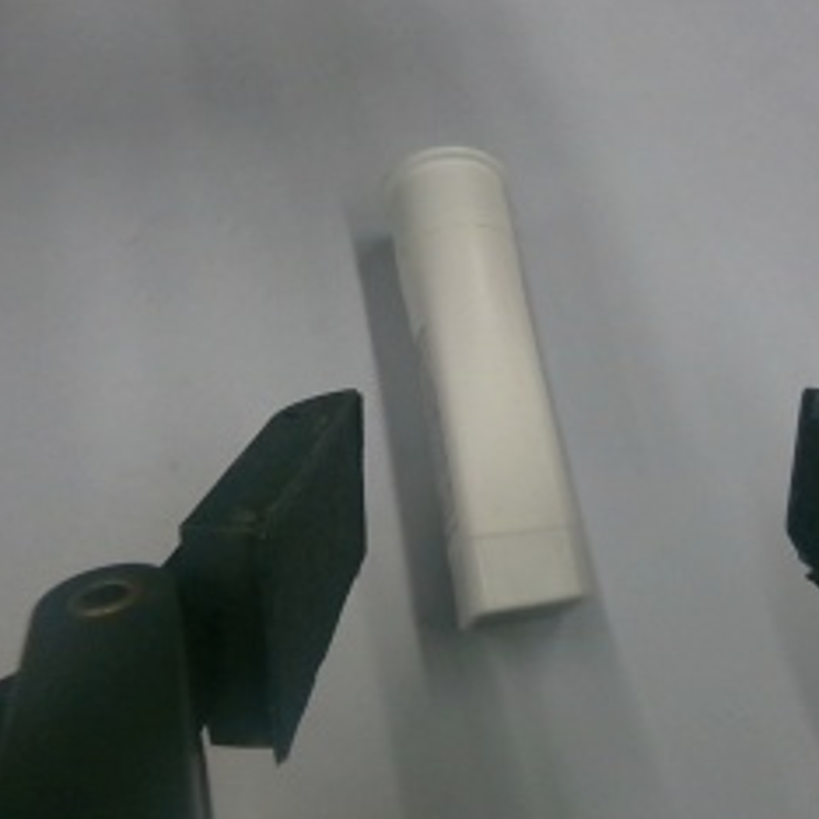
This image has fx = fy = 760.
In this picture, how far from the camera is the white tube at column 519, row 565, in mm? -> 121 mm.
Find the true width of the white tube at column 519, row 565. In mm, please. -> 21 mm.
